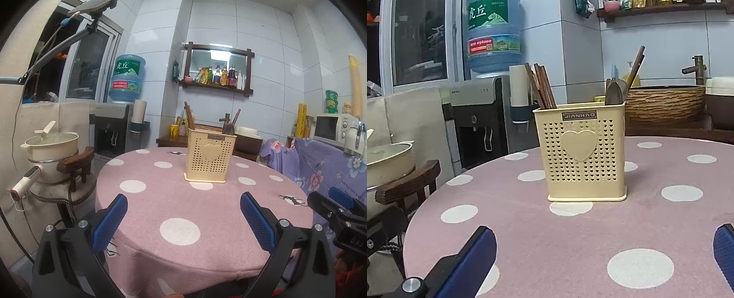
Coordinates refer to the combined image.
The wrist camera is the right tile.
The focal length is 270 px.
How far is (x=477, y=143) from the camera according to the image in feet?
4.091

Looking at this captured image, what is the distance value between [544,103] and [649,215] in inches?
10.18

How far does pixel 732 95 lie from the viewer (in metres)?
0.726

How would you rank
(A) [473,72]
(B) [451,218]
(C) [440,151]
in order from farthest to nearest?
(A) [473,72]
(C) [440,151]
(B) [451,218]

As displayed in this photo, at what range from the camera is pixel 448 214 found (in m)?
0.453

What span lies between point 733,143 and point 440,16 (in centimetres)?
146.7

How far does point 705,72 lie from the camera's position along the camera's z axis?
1130 millimetres

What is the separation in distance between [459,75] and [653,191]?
3.960 feet

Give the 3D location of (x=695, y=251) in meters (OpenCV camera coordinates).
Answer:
(0.160, 0.119, 0.261)

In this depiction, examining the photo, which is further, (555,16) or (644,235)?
(555,16)

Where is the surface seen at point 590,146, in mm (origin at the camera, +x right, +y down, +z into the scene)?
(62, -4, 414)

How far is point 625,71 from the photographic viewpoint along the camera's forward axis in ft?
4.631

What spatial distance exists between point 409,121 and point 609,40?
1122 mm

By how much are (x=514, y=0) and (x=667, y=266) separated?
3.998 ft

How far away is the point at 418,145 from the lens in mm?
1136

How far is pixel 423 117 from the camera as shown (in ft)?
3.786

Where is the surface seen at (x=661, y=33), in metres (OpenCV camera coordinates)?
(0.558, -0.611, 1.247)

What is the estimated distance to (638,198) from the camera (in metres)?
0.422

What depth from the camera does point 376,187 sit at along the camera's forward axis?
61.9 centimetres

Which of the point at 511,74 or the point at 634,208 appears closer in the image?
the point at 634,208

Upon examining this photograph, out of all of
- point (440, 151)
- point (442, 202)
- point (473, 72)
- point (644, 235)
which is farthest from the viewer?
point (473, 72)

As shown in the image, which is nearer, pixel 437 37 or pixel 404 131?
pixel 404 131

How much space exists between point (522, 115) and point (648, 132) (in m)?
0.502
